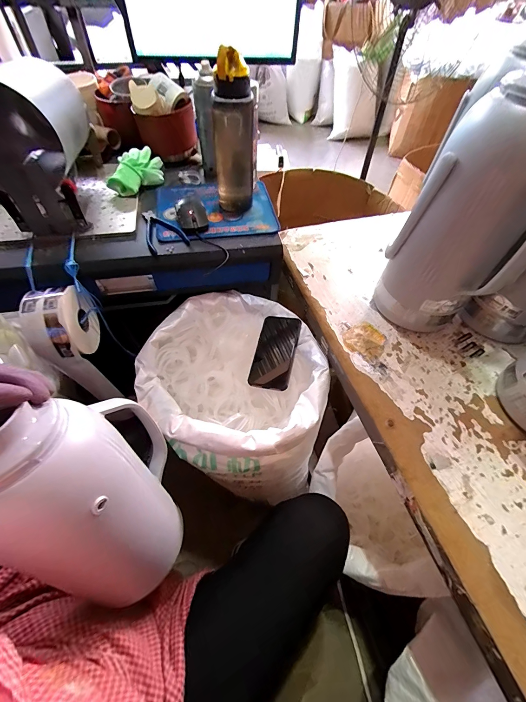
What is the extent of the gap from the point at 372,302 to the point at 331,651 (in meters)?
0.847

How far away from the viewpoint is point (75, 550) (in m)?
0.307

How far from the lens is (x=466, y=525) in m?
0.382

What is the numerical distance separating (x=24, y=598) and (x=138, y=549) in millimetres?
216

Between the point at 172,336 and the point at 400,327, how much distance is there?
468 mm

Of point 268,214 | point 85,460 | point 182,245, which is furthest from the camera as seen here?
point 268,214

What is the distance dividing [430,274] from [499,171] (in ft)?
0.526

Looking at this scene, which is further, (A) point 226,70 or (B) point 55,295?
(B) point 55,295

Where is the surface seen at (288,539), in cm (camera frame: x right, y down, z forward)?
(4.2, 31.1, 48.7)

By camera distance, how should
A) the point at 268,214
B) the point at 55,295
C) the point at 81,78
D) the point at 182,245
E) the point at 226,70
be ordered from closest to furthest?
1. the point at 226,70
2. the point at 55,295
3. the point at 182,245
4. the point at 268,214
5. the point at 81,78

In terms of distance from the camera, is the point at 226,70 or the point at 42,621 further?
the point at 226,70

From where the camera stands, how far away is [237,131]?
56.8 cm

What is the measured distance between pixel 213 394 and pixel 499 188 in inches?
21.89

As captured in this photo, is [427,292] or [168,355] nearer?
[427,292]

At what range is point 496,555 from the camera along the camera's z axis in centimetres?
36.5

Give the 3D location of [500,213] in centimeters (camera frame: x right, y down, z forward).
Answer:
(31.0, -17.9, 38.7)

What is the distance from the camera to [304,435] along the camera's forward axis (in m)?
0.530

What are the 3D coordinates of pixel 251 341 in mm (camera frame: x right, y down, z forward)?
(-26, -20, 666)

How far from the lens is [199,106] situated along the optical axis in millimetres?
622

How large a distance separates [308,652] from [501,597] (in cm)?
62.0

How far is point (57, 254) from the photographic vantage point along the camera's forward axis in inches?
21.86

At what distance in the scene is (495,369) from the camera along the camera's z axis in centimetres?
53.5

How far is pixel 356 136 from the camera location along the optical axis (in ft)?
7.386
